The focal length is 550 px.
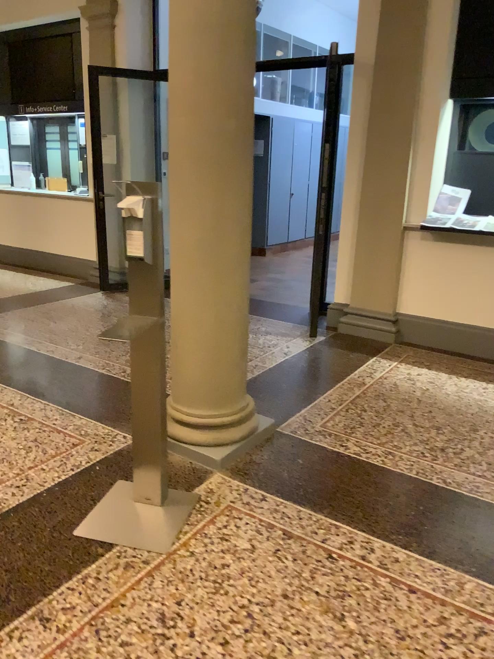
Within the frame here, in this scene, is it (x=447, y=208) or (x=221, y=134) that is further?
(x=447, y=208)

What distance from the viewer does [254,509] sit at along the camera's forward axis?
2.34 meters

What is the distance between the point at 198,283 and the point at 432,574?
153cm

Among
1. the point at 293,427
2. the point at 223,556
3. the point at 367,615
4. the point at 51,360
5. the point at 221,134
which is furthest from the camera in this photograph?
the point at 51,360

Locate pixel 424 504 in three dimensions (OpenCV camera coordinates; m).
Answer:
(0.78, 0.80, 2.41)

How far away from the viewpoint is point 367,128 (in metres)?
4.39

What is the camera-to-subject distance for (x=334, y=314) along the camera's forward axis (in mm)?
4922

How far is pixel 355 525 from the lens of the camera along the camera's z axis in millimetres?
2260

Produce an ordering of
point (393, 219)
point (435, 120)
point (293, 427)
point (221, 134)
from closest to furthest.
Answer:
point (221, 134) → point (293, 427) → point (435, 120) → point (393, 219)

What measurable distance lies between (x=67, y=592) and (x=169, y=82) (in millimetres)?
2024

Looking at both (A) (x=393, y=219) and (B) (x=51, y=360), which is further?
(A) (x=393, y=219)

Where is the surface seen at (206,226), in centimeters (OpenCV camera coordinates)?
(-18, -43, 249)

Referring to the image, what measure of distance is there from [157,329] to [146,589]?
920mm

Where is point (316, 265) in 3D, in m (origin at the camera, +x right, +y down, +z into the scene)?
(0.62, -0.50, 4.86)

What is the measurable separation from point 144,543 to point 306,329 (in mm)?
2910

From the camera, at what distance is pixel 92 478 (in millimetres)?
2525

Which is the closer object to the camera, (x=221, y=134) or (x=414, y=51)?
(x=221, y=134)

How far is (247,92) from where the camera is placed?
2336 millimetres

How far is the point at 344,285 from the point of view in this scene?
15.8ft

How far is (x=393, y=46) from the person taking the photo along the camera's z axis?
4.21 metres

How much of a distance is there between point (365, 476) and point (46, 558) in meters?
1.44

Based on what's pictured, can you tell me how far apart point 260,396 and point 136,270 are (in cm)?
165

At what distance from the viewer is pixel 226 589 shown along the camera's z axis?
1906mm
